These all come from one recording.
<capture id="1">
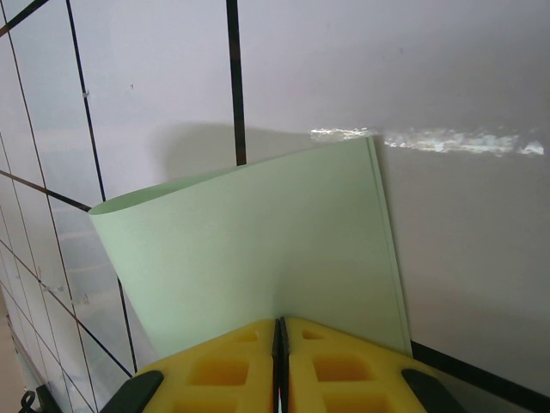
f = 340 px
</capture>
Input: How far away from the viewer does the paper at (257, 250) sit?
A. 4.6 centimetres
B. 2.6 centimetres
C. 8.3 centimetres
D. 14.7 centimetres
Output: C
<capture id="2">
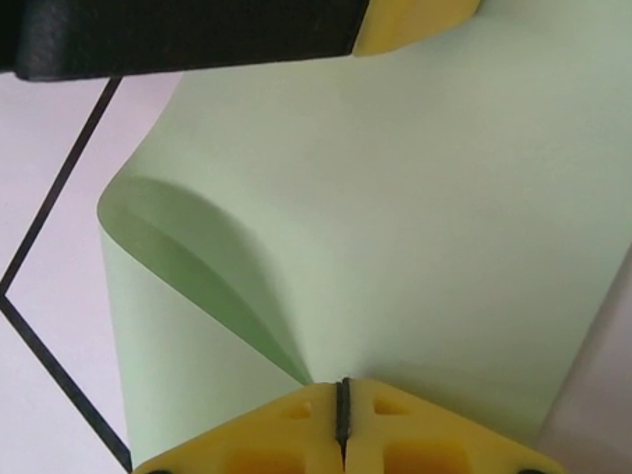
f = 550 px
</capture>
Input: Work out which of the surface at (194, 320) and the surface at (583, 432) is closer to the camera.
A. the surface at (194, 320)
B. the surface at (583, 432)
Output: B
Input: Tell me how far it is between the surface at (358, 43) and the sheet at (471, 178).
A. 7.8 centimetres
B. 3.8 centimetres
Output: B
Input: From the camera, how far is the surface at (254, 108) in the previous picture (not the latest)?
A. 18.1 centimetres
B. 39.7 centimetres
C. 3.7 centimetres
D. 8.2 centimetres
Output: D
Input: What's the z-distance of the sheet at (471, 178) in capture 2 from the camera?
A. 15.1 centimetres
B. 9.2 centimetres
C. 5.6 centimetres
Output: B
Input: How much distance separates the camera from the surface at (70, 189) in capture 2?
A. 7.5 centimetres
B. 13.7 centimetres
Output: B
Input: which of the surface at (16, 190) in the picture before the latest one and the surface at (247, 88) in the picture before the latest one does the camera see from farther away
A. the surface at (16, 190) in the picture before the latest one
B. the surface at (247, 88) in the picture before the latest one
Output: A
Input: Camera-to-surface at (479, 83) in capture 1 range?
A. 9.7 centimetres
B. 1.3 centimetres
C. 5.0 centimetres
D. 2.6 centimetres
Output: C
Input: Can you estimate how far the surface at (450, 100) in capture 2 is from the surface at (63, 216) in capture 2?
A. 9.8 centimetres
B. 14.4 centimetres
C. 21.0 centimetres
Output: A
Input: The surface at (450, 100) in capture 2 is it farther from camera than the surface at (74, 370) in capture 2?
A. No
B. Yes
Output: A
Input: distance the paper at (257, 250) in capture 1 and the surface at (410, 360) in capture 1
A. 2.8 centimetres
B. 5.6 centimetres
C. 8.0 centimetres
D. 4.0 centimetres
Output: D
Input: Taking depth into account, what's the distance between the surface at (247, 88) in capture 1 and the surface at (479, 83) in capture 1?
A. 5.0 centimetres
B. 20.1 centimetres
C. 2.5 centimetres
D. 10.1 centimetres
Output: A
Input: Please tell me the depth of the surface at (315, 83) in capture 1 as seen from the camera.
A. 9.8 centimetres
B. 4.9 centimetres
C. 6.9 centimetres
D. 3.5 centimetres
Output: C
